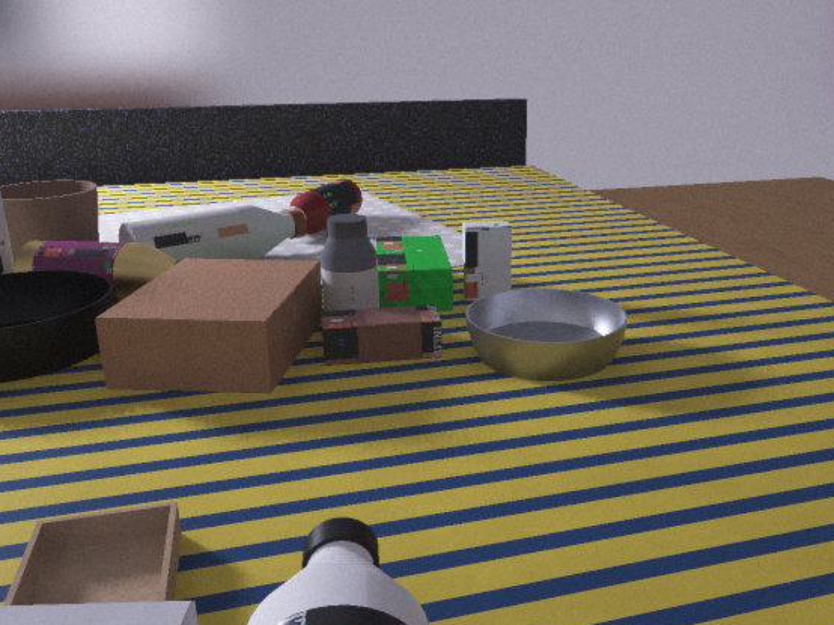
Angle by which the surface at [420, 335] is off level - 90 deg
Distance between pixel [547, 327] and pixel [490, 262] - 102 millimetres
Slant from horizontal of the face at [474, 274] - 90 deg
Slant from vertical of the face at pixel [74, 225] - 6 deg
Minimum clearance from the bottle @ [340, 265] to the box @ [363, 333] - 12 millimetres
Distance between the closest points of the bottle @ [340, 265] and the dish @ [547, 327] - 78 millimetres
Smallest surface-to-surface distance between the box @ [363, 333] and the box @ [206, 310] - 15 millimetres
